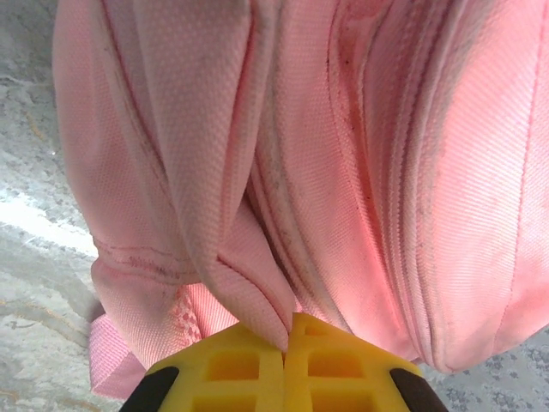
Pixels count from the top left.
How distant is point (13,117) from point (204,213) (m)? Answer in JSON.

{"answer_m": 0.092}

Need depth of point (509,86) from the camera. [m] Answer in JSON.

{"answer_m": 0.076}

From where the camera is, is point (204,213) the more distant one compared to point (440,182)? Answer in JSON.

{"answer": false}

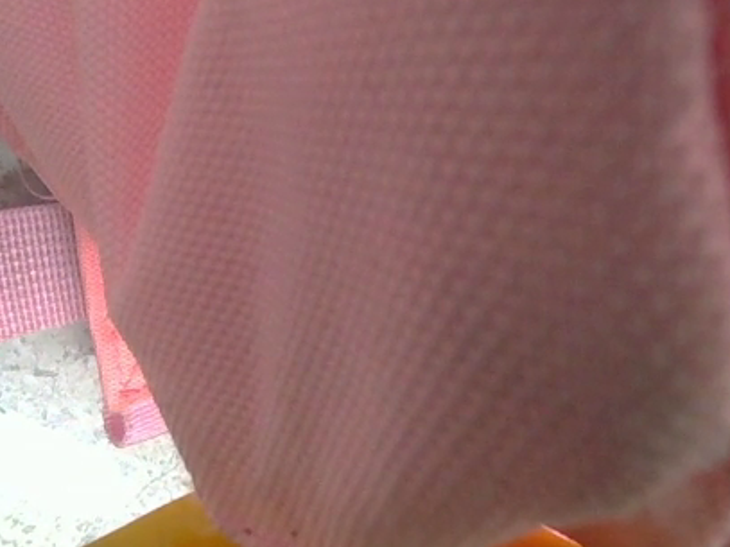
How distant is point (669,307) from point (155,221) (m)? Answer in JSON.

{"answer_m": 0.043}

Need depth of point (472,528) from the camera. [m] Answer in JSON.

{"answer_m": 0.052}

From where the camera is, is point (669,307) the more distant one compared to point (192,546)? Answer in JSON.

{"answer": false}

